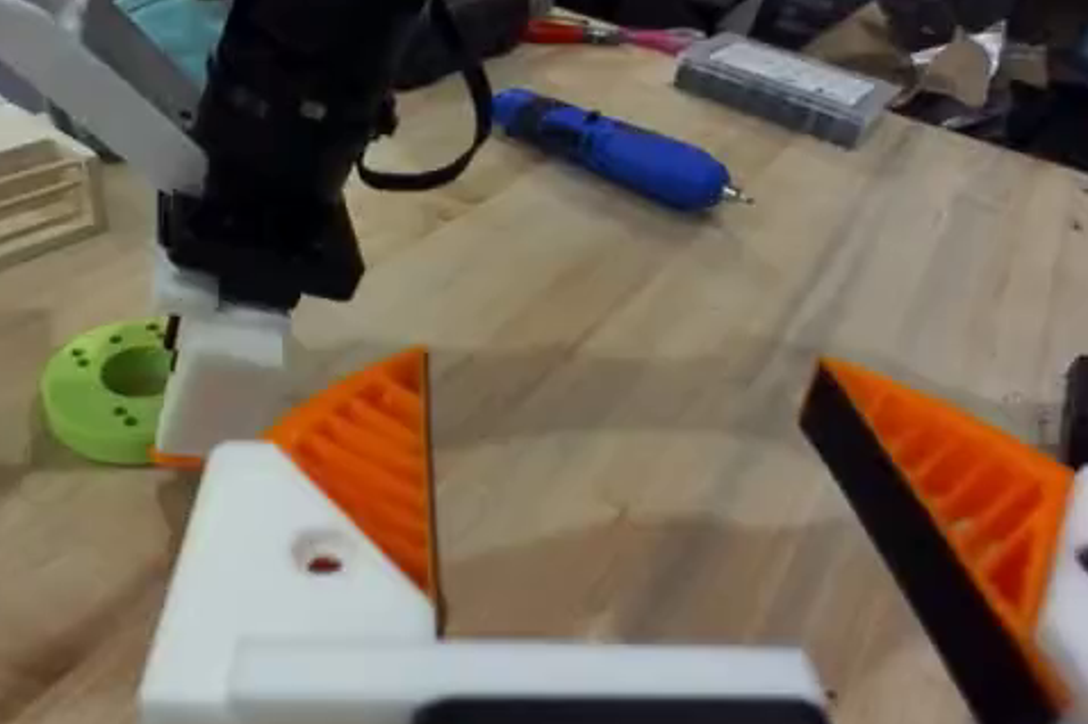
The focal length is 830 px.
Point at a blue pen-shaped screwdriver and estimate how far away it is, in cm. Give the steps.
Pixel: (608, 144)
Edge pixels: (607, 181), (628, 124)
Size in pixels = sqrt((628 - 607)^2 + (181 - 124)^2) = 61 px
Physical size ≈ 4.6 cm
Distance = focal length * physical size / size in pixels = 830 * 4.6 / 61 = 62.6 cm
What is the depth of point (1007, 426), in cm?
46.7
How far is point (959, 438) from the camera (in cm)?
16.4
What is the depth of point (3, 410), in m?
0.387
